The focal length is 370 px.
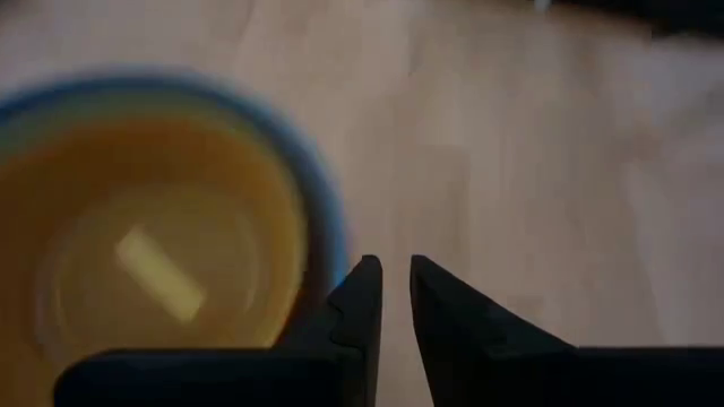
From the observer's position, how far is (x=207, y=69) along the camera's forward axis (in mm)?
275

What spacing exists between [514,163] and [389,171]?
98 mm

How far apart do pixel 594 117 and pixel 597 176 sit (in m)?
0.062

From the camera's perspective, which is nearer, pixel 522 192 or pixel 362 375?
pixel 362 375

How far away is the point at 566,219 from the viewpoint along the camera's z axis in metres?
0.265

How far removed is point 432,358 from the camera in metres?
0.084

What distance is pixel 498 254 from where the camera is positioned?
245mm

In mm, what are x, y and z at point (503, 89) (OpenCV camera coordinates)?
(118, -100, 309)

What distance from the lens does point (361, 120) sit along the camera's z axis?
27.6 centimetres

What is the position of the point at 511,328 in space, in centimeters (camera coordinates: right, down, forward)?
(2.6, 2.1, 6.4)

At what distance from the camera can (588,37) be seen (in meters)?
0.354

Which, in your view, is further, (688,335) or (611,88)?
(611,88)

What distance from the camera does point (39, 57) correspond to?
255 mm

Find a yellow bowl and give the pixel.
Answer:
(157,260)

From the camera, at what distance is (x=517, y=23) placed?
34.8 centimetres

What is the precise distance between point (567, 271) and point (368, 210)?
0.142 meters

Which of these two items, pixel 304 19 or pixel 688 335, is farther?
pixel 304 19

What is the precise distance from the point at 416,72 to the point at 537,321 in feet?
0.682
